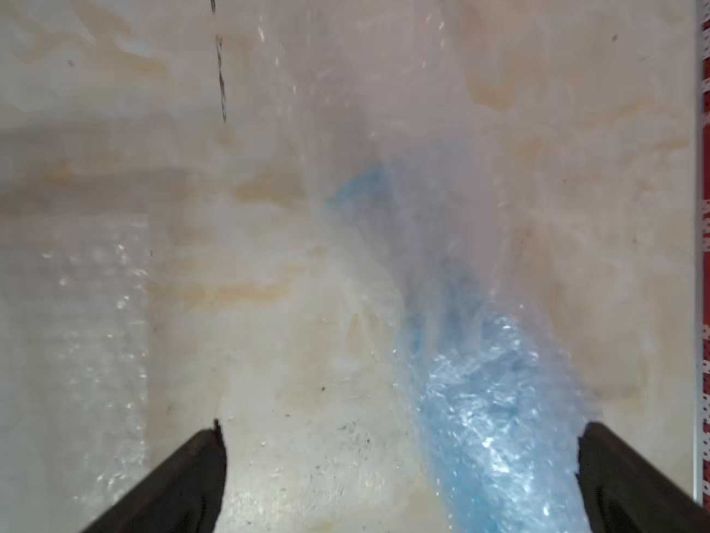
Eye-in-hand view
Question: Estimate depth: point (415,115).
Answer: Approximately 8.8 in.

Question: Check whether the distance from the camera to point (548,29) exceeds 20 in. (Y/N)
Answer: N

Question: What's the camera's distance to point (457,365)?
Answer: Roughly 9.1 in.

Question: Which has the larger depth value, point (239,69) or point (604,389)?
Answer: Point (604,389) is deeper.

